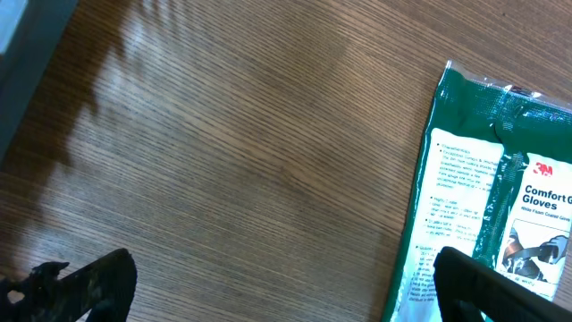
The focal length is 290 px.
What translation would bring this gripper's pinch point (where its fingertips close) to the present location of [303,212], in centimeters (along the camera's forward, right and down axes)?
(9.8, 1.2, 0.0)

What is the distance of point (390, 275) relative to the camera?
0.671 feet

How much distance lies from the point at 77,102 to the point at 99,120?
16mm

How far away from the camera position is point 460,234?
202 millimetres

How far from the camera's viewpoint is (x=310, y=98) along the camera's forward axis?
0.189 meters

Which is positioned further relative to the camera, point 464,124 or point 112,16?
point 464,124

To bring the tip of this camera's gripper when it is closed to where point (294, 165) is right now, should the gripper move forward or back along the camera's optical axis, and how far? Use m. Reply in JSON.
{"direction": "forward", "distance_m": 0.095}

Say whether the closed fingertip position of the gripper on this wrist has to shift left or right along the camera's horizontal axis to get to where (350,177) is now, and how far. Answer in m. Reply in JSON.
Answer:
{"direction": "right", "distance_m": 0.044}

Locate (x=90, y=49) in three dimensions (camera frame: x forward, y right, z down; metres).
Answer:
(0.170, -0.116, -0.066)

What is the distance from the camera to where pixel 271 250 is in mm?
192

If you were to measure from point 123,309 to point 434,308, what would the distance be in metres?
0.200

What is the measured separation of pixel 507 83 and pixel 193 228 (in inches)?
9.49

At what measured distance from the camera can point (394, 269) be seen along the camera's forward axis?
0.205m

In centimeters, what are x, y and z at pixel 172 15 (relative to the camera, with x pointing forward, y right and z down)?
(17.5, -6.9, -8.9)

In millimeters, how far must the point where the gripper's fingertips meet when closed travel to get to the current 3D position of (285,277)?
108

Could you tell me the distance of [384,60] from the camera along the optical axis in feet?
0.636

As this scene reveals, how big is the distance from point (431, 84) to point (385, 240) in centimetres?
11.2

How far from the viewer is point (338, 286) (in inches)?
7.86

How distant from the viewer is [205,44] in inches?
7.01

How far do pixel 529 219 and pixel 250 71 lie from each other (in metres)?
0.220

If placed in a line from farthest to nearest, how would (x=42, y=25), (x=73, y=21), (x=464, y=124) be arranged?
(x=464, y=124) > (x=73, y=21) > (x=42, y=25)

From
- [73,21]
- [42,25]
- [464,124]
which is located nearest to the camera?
[42,25]

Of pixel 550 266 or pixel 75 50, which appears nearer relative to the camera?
pixel 75 50

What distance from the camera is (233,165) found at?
0.607 ft

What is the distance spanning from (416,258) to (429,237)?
0.017 metres

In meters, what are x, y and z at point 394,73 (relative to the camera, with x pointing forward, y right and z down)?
(0.195, 0.073, -0.060)

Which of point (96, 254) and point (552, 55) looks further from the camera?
point (552, 55)
